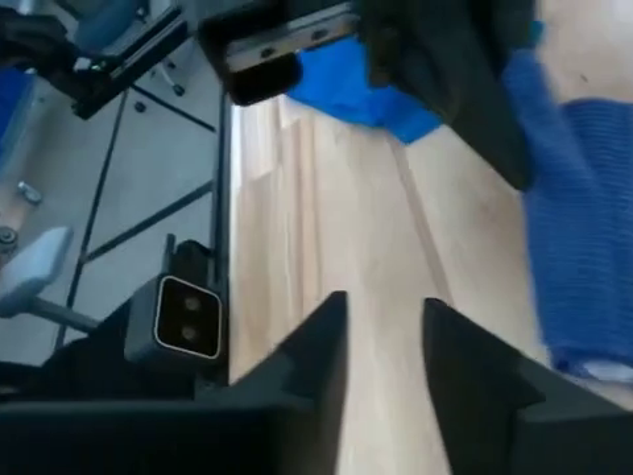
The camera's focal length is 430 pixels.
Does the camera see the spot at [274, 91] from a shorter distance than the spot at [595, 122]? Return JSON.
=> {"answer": false}
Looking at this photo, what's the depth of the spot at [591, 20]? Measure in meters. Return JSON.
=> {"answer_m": 0.216}
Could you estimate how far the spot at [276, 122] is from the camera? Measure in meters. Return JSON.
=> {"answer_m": 0.346}
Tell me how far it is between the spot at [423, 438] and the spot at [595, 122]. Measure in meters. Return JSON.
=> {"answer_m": 0.138}
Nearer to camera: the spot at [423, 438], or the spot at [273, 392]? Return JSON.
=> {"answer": "spot at [273, 392]"}
